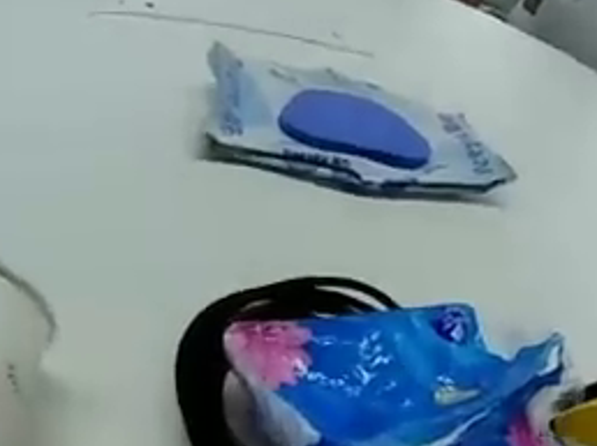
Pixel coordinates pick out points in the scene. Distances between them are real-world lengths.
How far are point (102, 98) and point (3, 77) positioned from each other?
0.088 meters

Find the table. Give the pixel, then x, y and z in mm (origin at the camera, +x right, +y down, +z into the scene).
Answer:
(31, 91), at (-180, -98, 287)

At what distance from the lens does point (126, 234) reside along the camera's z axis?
0.217 m

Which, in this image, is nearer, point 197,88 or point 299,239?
point 299,239

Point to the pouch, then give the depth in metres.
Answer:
(350, 132), 0.320 metres

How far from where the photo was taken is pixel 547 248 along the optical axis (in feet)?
1.046

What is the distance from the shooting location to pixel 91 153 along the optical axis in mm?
253

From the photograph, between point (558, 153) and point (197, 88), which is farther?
point (558, 153)

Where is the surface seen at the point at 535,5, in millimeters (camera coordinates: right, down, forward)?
(1325, -1393, 2490)

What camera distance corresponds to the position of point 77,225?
21.3 centimetres

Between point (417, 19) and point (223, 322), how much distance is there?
0.667 metres

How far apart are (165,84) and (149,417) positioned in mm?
244

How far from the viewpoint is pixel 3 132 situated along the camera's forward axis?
25.0cm

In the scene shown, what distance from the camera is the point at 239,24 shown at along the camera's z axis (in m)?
0.457

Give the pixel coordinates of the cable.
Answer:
[211,396]

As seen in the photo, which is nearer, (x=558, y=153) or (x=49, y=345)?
(x=49, y=345)

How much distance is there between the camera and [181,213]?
0.236m

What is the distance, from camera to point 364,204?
284 mm

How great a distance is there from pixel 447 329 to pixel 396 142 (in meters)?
0.174

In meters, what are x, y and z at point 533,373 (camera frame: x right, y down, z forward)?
(0.089, 0.054, 0.162)
